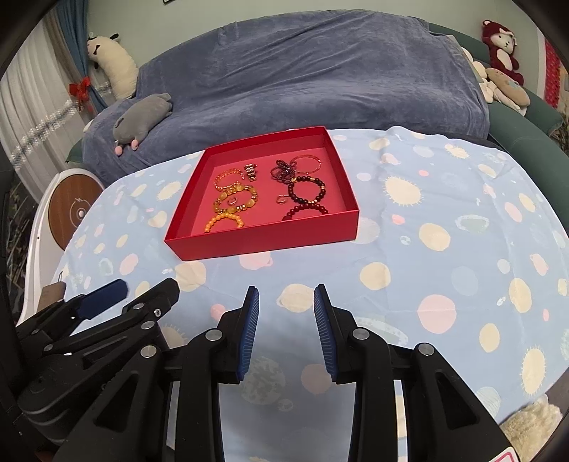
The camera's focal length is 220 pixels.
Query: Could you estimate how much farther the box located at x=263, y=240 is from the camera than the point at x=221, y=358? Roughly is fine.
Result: 0.19 m.
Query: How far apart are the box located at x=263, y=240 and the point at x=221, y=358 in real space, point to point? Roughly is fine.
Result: 0.19 m.
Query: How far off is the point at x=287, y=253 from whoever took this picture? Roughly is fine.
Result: 0.27 m.
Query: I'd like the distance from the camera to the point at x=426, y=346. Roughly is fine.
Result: 0.06 m.
